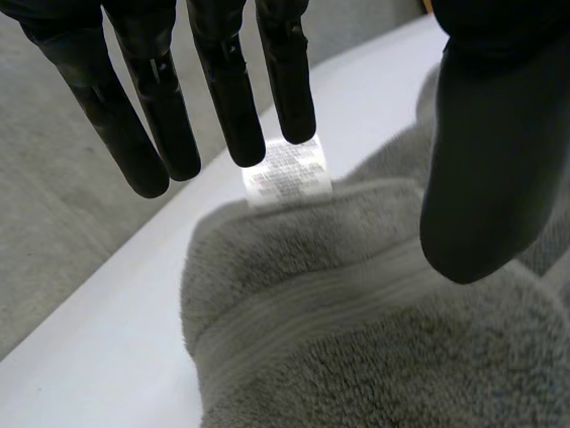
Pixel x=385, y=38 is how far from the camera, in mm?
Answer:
815
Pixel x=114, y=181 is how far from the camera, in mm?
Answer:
668
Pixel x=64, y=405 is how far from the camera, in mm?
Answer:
368
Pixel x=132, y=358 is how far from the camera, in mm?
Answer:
364
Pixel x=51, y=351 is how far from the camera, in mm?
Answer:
485
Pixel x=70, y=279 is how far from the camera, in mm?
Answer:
620
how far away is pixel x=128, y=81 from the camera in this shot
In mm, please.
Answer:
684
